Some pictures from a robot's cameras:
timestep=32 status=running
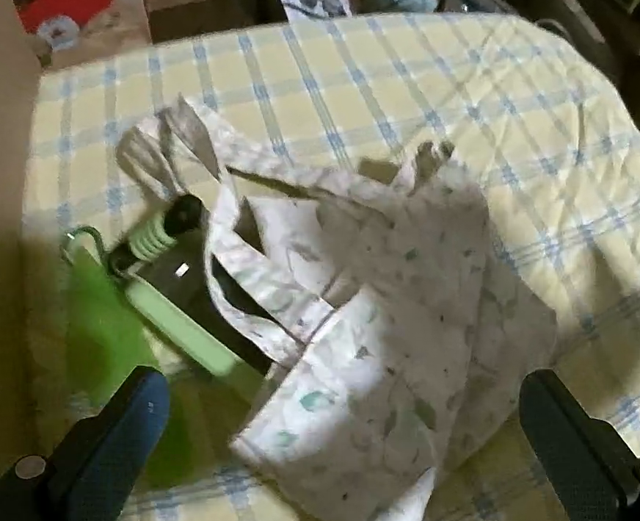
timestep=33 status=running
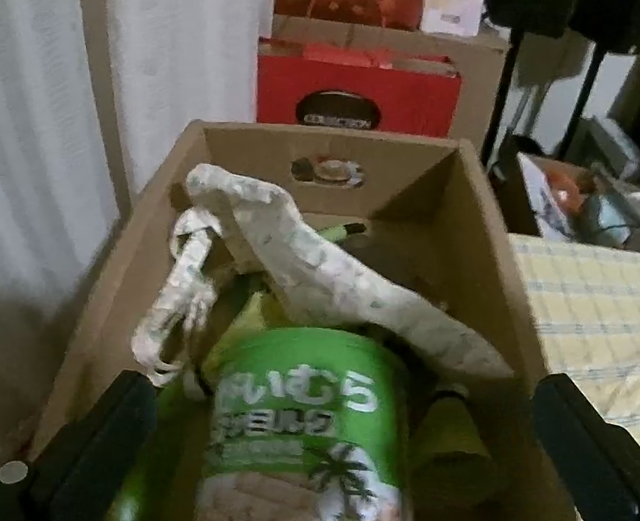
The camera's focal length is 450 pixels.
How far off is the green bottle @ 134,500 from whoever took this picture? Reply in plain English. Around 213 millimeters.
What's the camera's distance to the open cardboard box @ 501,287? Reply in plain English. Approximately 243 millimeters.
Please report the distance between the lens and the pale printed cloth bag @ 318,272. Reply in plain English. Approximately 220 millimeters.
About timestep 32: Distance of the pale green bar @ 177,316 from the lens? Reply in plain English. Maybe 160 millimeters.
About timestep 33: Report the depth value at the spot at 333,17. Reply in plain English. About 600 millimeters from the camera.
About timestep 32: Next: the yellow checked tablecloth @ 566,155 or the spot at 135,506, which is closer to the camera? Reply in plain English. Going with the spot at 135,506.
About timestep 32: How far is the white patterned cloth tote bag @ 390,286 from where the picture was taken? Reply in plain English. Maybe 169 millimeters.
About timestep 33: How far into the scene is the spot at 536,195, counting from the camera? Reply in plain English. Close to 691 millimeters.
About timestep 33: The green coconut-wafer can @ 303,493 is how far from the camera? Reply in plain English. I'd estimate 150 millimeters.
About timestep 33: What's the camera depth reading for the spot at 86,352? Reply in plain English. It's roughly 199 millimeters from the lens.
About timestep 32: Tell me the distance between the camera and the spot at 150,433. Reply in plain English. Maybe 95 millimeters.
